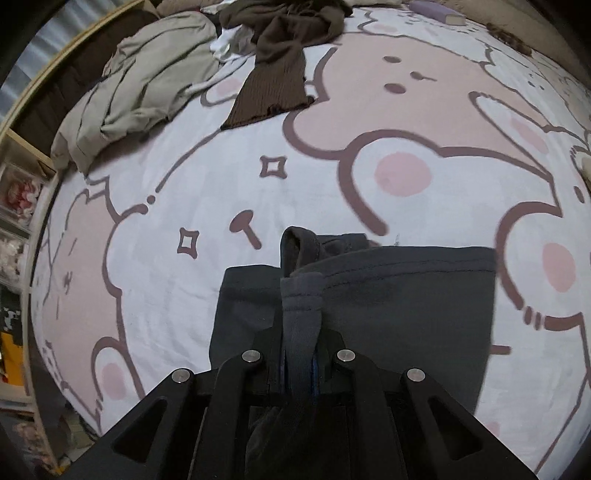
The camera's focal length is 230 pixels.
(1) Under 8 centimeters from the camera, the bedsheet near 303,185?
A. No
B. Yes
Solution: A. No
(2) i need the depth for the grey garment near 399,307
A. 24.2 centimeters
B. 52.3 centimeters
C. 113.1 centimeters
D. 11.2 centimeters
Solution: D. 11.2 centimeters
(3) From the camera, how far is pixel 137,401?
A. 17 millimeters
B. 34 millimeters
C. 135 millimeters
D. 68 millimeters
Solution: C. 135 millimeters
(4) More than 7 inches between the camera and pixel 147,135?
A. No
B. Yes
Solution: B. Yes
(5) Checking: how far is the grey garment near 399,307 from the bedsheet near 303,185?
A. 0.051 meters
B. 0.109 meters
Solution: B. 0.109 meters
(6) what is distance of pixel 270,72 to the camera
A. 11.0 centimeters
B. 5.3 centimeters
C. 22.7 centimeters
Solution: C. 22.7 centimeters
